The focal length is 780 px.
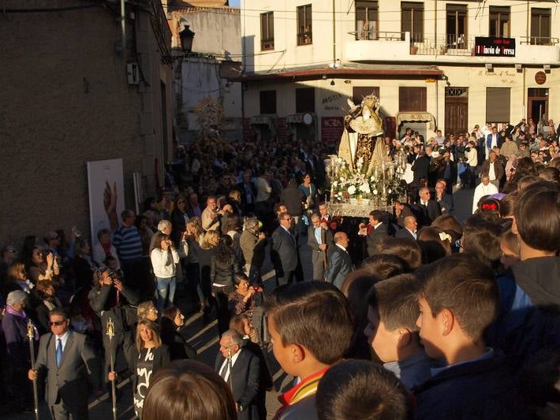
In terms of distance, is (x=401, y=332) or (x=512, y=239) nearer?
(x=401, y=332)

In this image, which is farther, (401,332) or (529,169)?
(529,169)

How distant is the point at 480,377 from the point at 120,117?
41.9 ft

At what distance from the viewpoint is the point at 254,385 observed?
6.46 meters

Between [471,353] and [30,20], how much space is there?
10.5m

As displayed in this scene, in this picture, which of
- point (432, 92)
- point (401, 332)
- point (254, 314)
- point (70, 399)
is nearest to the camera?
point (401, 332)

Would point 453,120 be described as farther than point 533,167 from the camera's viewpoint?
Yes

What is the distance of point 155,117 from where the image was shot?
17.2 metres

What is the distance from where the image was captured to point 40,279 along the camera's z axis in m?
9.37

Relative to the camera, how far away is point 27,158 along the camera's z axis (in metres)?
11.7

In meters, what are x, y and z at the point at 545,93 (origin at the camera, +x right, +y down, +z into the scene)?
(12.96, -5.72, 37.73)

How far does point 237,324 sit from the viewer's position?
7.10 metres

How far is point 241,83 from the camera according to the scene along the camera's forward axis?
1606 inches

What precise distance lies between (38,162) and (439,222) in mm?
6552

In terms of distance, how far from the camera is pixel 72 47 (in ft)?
43.3

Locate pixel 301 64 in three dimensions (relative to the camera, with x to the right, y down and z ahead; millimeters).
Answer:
(1044, -6828, 37125)

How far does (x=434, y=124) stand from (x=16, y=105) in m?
26.1

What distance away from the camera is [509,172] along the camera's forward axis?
43.9 ft

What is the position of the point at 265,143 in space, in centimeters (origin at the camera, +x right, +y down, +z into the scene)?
(-55, -259, 3099)

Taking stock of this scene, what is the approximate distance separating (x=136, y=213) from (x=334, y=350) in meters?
12.2

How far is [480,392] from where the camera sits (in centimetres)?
279

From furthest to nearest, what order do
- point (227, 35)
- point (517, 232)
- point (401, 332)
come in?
point (227, 35), point (517, 232), point (401, 332)

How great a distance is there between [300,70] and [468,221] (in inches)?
1240
